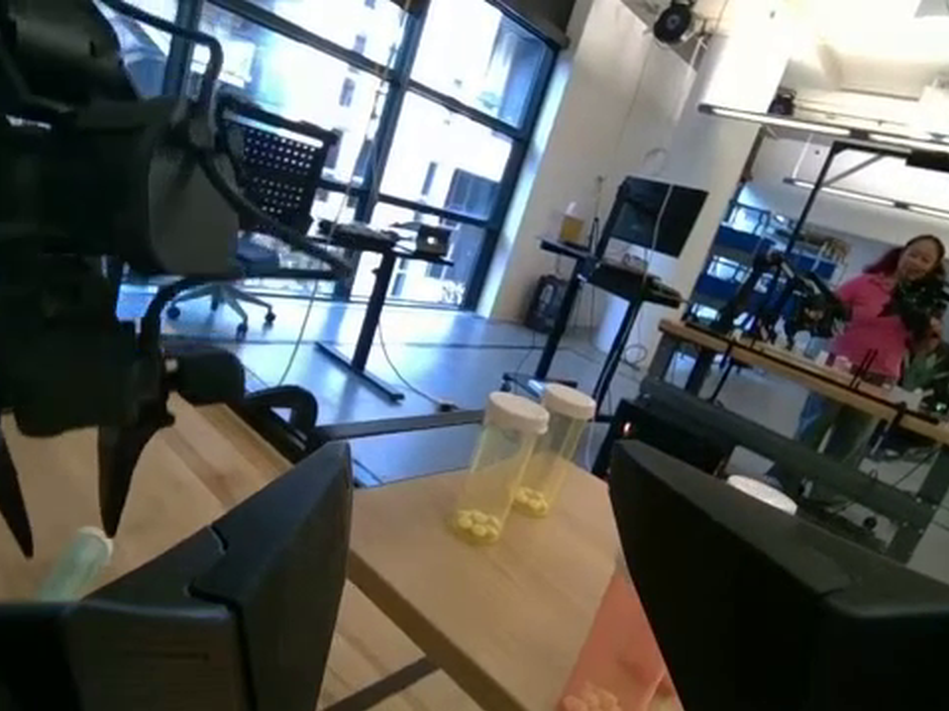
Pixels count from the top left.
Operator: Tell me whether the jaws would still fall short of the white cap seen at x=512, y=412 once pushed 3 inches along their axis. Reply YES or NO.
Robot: YES.
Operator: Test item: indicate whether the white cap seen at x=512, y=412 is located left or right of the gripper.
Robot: Right.
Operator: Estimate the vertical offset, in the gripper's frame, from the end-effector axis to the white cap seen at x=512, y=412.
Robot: 2.3 inches down.
